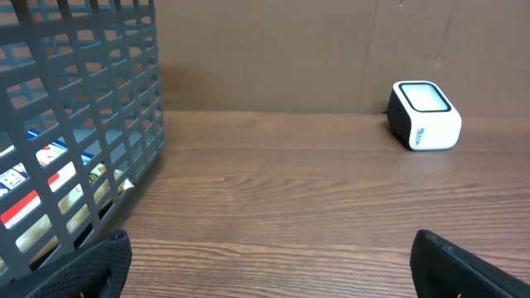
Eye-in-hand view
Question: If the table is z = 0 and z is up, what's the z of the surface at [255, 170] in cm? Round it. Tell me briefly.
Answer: The surface at [255, 170] is 0 centimetres above the table.

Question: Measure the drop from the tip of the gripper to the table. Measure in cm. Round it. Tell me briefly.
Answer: To bring its tips level with the table, the hand must descend 17 centimetres.

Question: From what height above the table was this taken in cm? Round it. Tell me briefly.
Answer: The lens's height over the table is 25 centimetres.

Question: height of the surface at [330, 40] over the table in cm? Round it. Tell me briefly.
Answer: Relative to the table, the height of the surface at [330, 40] is 15 centimetres.

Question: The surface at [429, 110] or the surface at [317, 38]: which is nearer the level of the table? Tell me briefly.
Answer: Of the surface at [429, 110] and the surface at [317, 38], the surface at [429, 110] is lower.

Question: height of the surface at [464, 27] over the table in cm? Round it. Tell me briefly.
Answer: Measured up from the table, the surface at [464, 27] is at 18 centimetres.

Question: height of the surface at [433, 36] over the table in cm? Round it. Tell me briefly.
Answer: Measured up from the table, the surface at [433, 36] is at 17 centimetres.

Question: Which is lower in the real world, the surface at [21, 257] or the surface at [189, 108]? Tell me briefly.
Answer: The one that's lower is the surface at [189, 108].

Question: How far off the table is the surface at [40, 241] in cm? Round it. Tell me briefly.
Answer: Measured up from the table, the surface at [40, 241] is at 9 centimetres.

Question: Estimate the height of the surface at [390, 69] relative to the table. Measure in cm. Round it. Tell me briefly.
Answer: The surface at [390, 69] is 10 centimetres above the table.

